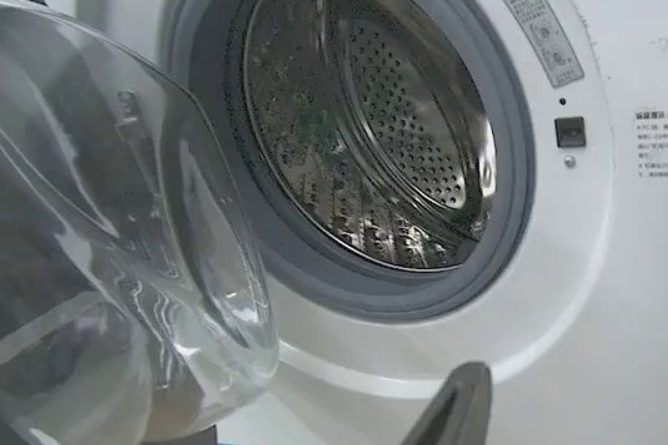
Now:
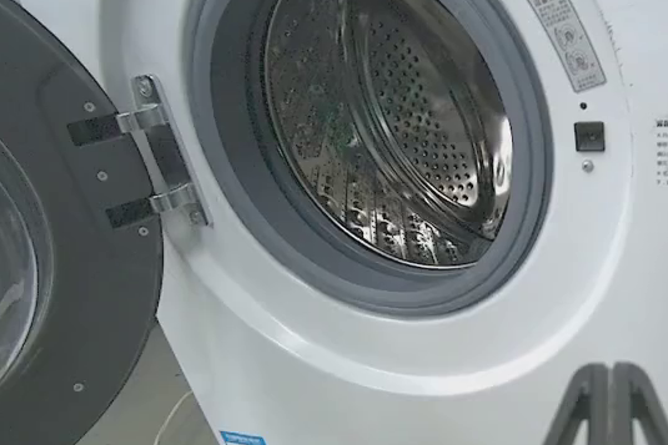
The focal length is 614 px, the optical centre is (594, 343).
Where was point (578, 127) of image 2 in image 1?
[559, 123]
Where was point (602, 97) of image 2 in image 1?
[580, 92]
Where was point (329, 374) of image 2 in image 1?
[321, 381]
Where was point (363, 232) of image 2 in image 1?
[352, 238]
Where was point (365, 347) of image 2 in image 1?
[356, 352]
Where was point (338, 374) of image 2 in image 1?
[331, 381]
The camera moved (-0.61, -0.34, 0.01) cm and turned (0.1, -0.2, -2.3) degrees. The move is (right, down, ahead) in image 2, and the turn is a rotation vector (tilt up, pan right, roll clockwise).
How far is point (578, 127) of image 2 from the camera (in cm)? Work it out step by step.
Match in image 1: (559, 123)
Lens distortion: small
With the camera's turn undone = (559, 123) rotated by (-0.1, 0.2, 2.3) degrees = (570, 123)
Disparity in x = 570 - 578 = -8 px, too small to triangulate
Estimated depth ≈ 45.5 cm
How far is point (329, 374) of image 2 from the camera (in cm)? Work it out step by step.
Match in image 1: (321, 381)
Lens distortion: small
With the camera's turn undone = (321, 381) rotated by (-0.1, 0.2, 2.3) degrees = (322, 371)
Disparity in x = 322 - 329 = -7 px, too small to triangulate
Estimated depth ≈ 64.0 cm
